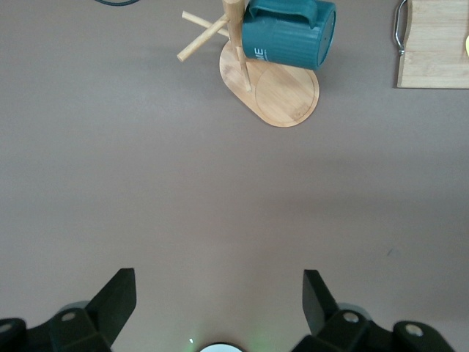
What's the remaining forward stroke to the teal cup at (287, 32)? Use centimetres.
18.2 centimetres
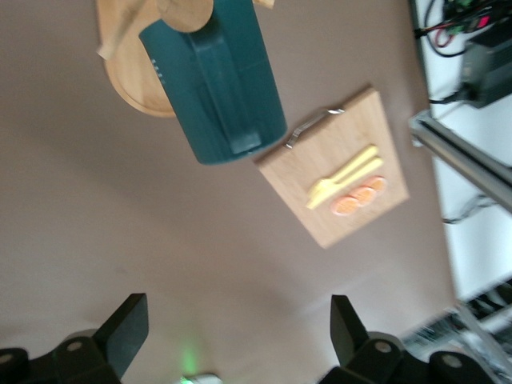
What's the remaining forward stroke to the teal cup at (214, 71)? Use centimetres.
2.8 centimetres
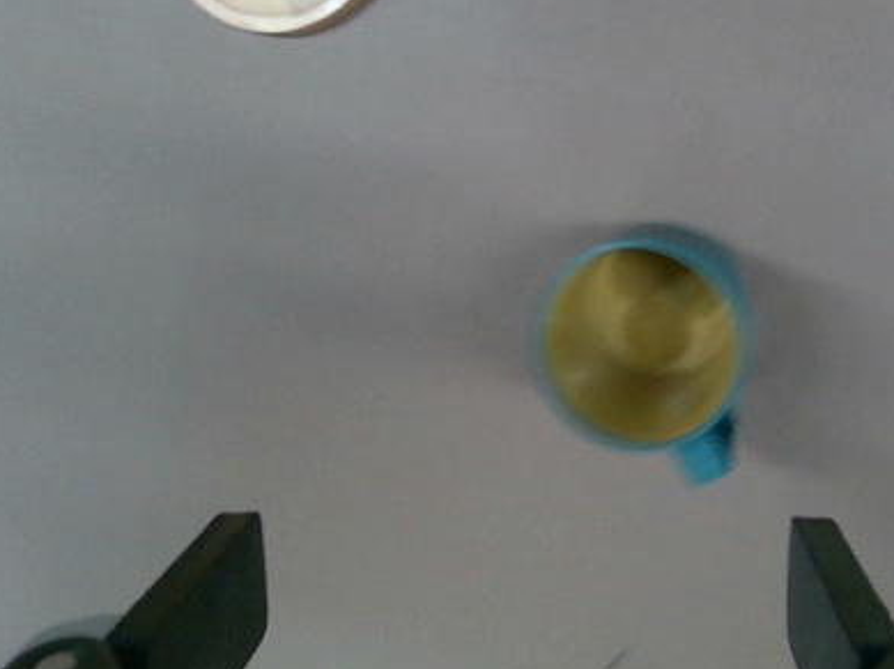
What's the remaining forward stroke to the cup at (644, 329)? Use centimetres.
26.9 centimetres
